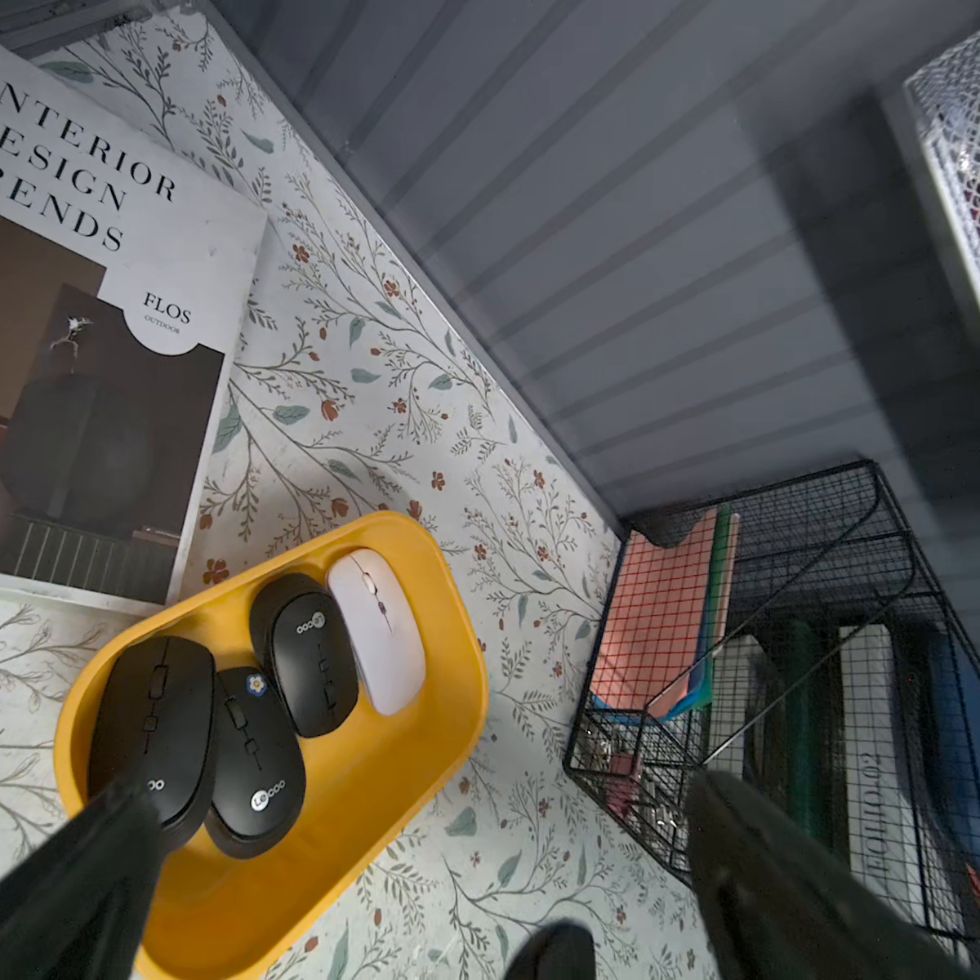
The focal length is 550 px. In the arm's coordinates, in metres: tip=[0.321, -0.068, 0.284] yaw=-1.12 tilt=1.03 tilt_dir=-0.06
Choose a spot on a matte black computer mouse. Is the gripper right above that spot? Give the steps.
Matte black computer mouse: at (159, 712)
Where the gripper would land: (108, 751)
Error right in the picture ≈ 0.019 m
Error up in the picture ≈ 0.016 m
Picture right, in the arm's axes = (cos(yaw), sin(yaw)) = (cos(-1.12), sin(-1.12)) = (0.436, -0.900)
Picture up, in the arm's axes = (-sin(yaw), cos(yaw)) = (0.900, 0.436)
Move = error right * picture right + error up * picture up = 0.019 * (0.436, -0.900) + 0.016 * (0.900, 0.436) = (0.023, -0.010) m
New position = tip + move = (0.321, -0.068) + (0.023, -0.010) = (0.344, -0.078) m
Distance to move = sqrt(0.023^2 + (-0.010)^2) = 0.025 m
Lined up (within 0.02 m)? 0.025 >= 0.02, so no
